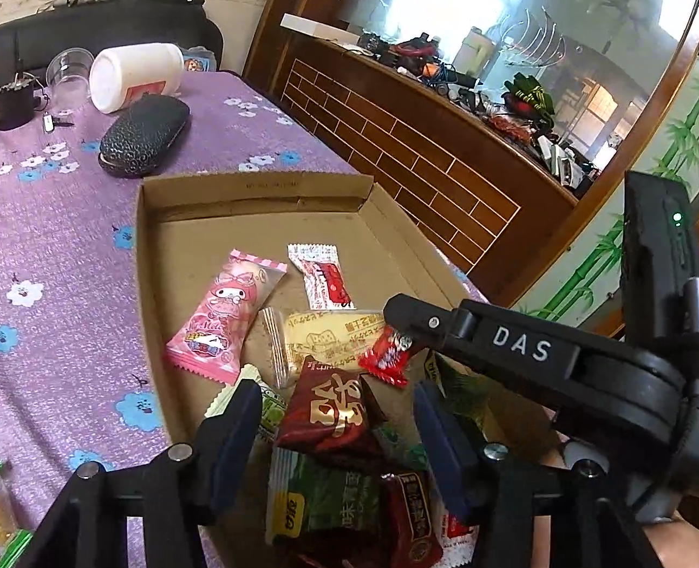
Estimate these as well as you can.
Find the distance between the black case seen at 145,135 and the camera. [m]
0.23m.
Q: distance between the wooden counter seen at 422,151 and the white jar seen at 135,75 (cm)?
72cm.
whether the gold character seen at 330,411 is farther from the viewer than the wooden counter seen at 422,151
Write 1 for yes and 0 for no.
0
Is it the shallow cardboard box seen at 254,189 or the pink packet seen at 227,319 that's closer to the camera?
The pink packet.
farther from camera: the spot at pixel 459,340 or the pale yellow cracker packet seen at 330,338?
The pale yellow cracker packet seen at 330,338.
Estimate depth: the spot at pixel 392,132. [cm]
87cm.
